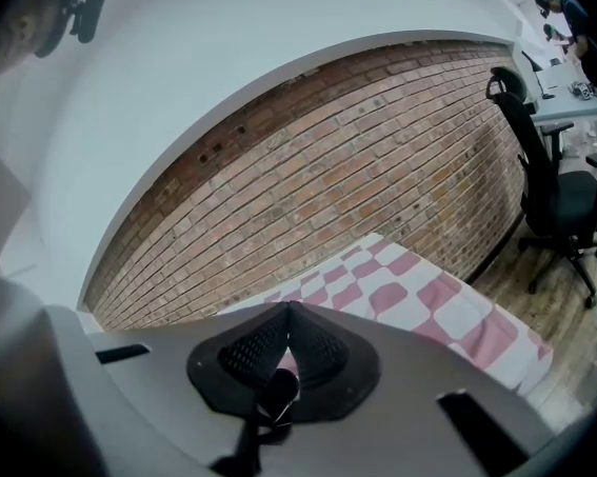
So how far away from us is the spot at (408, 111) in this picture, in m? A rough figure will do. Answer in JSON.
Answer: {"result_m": 0.48}
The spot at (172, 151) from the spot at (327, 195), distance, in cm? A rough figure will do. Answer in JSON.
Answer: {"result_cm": 61}
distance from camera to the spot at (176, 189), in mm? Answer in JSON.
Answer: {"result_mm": 569}
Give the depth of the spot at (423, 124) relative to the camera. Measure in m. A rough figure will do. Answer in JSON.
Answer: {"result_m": 0.49}
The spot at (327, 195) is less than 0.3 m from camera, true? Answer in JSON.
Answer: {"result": false}
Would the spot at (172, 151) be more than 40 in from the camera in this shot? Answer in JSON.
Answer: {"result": false}
